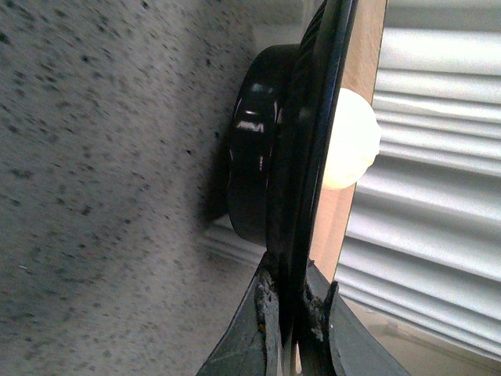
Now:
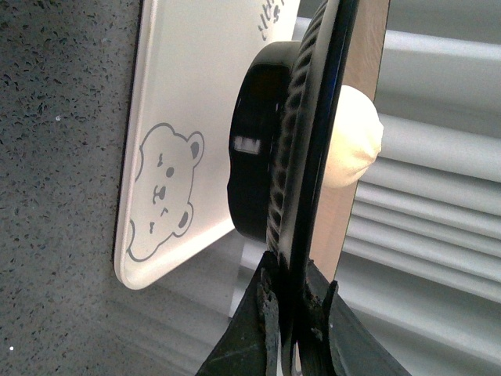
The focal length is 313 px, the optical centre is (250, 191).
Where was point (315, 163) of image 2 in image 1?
on the gripper
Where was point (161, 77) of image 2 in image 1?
hidden
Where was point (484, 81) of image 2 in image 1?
out of view
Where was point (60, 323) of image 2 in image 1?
hidden
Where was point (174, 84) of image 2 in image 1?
hidden
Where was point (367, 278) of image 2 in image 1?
[460, 187]
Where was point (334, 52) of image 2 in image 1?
on the gripper
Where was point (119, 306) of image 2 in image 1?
hidden
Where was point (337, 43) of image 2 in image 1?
on the gripper
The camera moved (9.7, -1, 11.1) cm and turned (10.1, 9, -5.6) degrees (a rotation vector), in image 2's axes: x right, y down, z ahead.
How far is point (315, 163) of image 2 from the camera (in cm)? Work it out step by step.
Match in image 1: it moves with the camera, so can't triangulate
Depth by eye ~ 7.1 cm
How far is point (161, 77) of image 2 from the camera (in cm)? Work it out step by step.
Match in image 1: hidden, so can't triangulate
Depth by eye ~ 21.7 cm
